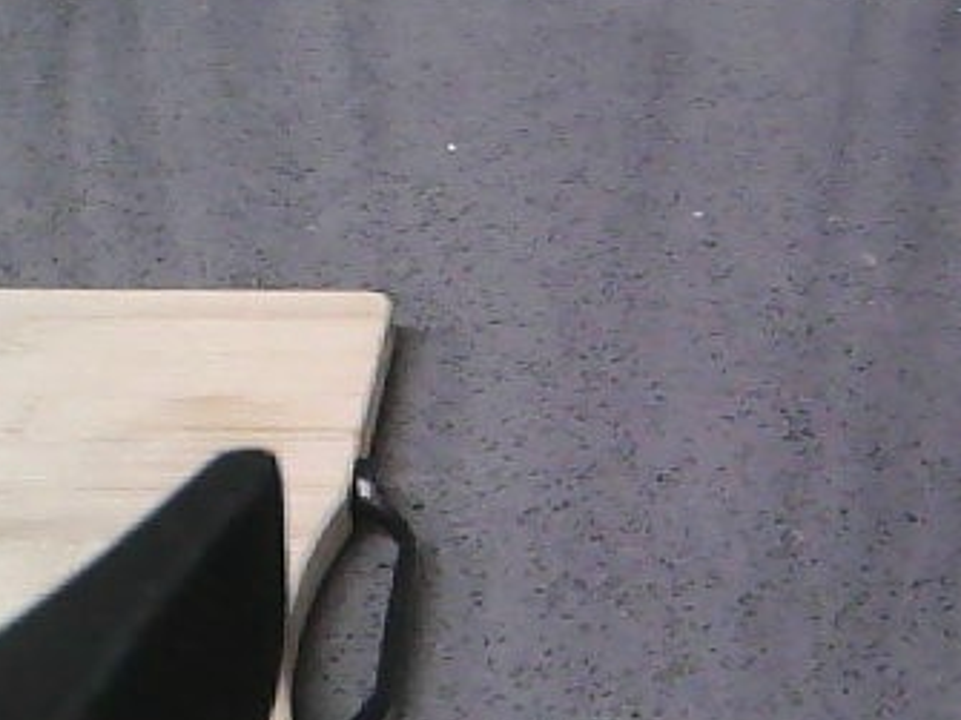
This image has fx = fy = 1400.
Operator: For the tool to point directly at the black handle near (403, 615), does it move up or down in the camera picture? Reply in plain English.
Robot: To line up on the black handle near (403, 615), the camera view shows the gripper should go down.
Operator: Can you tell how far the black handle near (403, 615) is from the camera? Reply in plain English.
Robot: Measured from the camera, the black handle near (403, 615) is 14.9 in away.
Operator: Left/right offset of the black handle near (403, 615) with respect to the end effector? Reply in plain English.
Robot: In the left-right direction, the black handle near (403, 615) is displaced from the claw by 2.8 in left.
